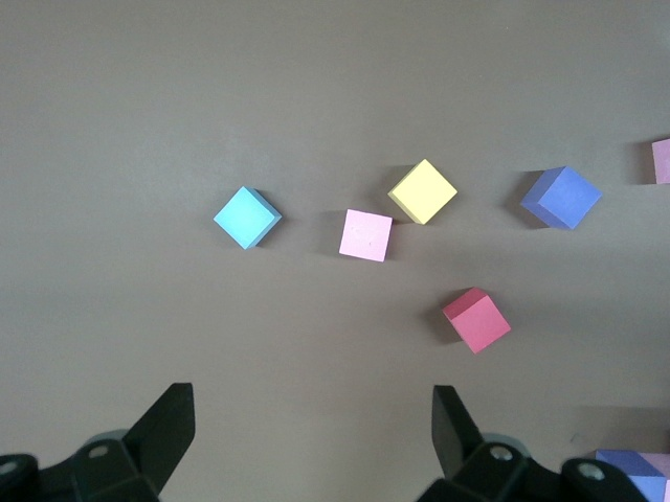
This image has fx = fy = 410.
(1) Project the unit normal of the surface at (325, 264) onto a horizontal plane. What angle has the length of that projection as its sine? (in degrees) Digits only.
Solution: 0
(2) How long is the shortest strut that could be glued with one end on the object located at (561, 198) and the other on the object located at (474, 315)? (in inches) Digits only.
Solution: 4.9
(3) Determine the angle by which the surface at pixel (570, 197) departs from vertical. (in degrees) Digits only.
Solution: 89
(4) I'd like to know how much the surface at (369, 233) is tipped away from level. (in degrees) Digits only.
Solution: 1
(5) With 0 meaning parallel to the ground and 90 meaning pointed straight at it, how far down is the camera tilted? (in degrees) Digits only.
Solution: 84
